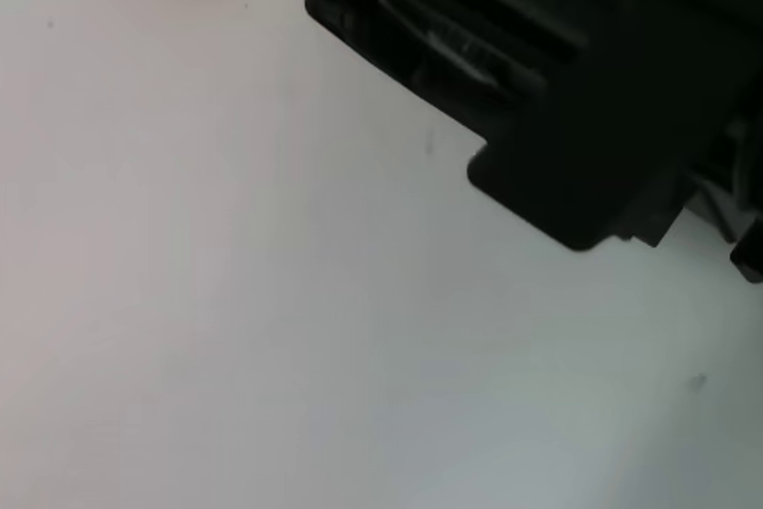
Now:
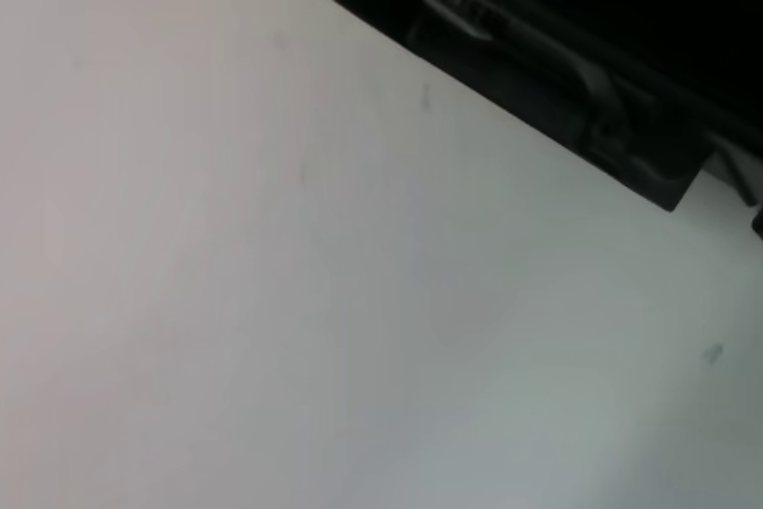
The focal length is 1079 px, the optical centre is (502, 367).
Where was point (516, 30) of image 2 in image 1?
[517, 79]
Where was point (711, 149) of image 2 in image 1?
[694, 188]
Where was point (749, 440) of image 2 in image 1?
[732, 458]
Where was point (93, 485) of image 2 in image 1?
[108, 501]
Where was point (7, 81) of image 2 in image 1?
[32, 118]
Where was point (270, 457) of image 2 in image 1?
[280, 474]
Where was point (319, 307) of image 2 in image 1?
[328, 333]
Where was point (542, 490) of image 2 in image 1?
[537, 505]
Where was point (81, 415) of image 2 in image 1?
[98, 435]
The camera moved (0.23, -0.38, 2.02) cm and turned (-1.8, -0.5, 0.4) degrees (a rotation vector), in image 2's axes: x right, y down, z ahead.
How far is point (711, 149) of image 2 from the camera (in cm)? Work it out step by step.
Match in image 1: (694, 188)
Lens distortion: small
Corrected for the turn = (694, 188) rotated by (1.8, 0.5, -0.4) degrees = (703, 151)
Shift in x = 703 - 711 = -8 px, too small to triangulate
Estimated depth ≈ 22.8 cm
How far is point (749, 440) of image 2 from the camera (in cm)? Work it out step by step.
Match in image 1: (732, 458)
Lens distortion: small
Corrected for the turn = (732, 458) rotated by (1.8, 0.5, -0.4) degrees = (742, 422)
Shift in y = 422 - 440 = -18 px
Pixels from centre = 422 - 367 = 55 px
Depth = (focal length × move down - pixels from centre × move ahead) / shift = (1079 × (-0.38) - 55 × 2.02) / (-18) = (-410.02 - 111.1) / (-18) = -521.12 / (-18) = 29.0 cm
